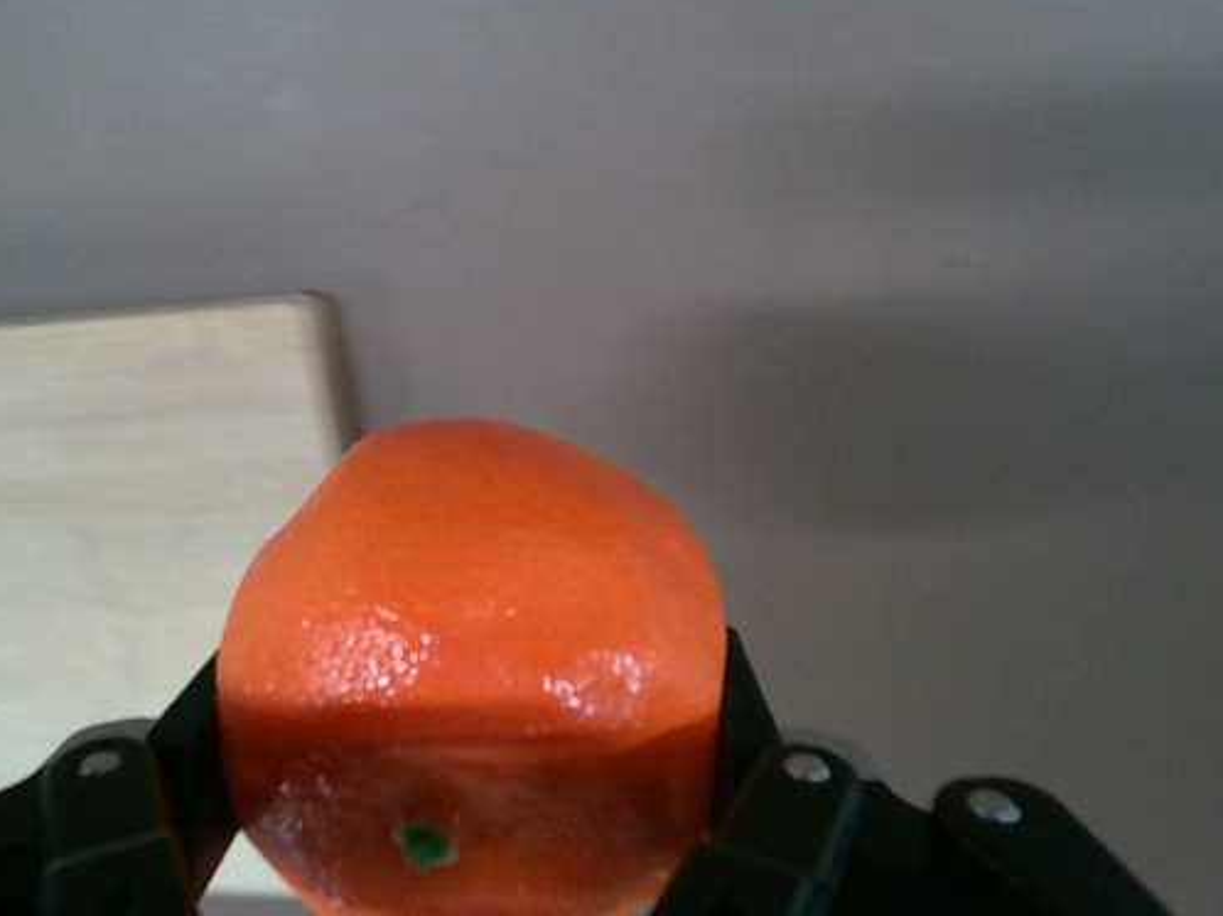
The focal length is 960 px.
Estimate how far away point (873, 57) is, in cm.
27.2
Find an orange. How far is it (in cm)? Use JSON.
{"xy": [470, 664], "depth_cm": 11.7}
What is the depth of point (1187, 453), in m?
0.287
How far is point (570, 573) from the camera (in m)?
0.123
